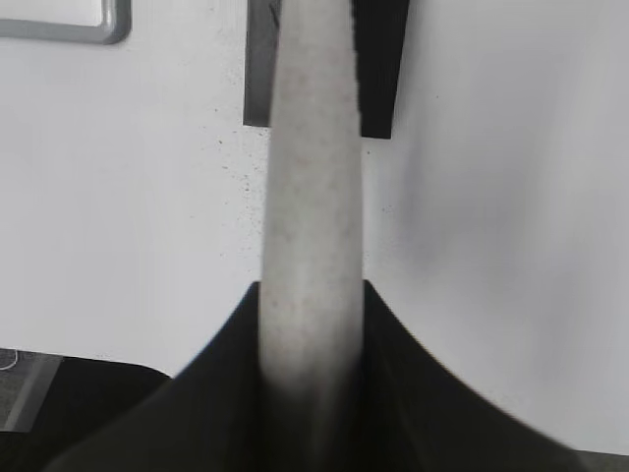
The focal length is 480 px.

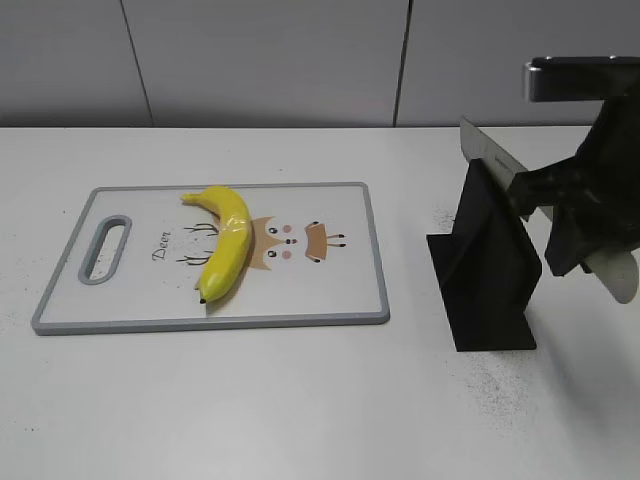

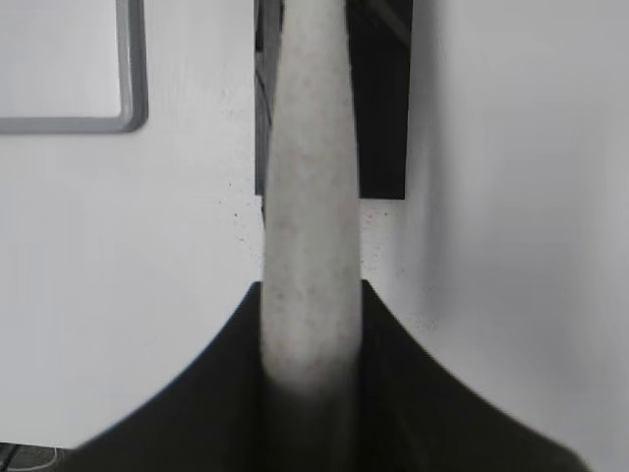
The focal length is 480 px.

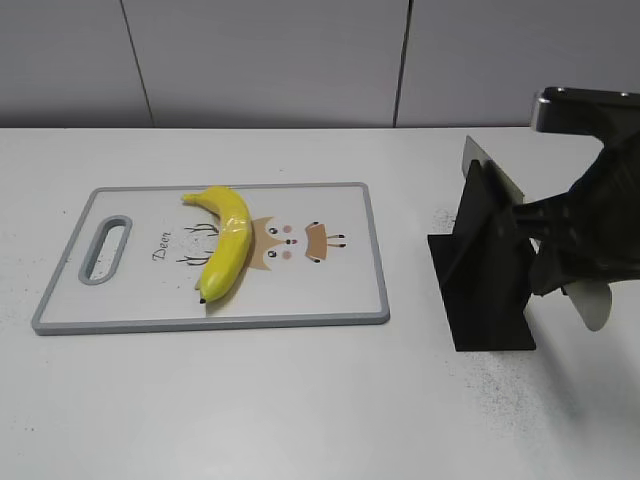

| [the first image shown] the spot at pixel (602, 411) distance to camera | 305 mm. |
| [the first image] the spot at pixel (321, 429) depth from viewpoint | 77 mm. |
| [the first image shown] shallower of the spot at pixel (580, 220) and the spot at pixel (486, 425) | The spot at pixel (486, 425). |
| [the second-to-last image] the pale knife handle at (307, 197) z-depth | 83 mm. |
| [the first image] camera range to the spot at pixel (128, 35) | 244 mm. |
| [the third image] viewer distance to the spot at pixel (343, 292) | 83 mm. |
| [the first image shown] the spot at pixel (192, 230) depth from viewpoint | 279 mm. |
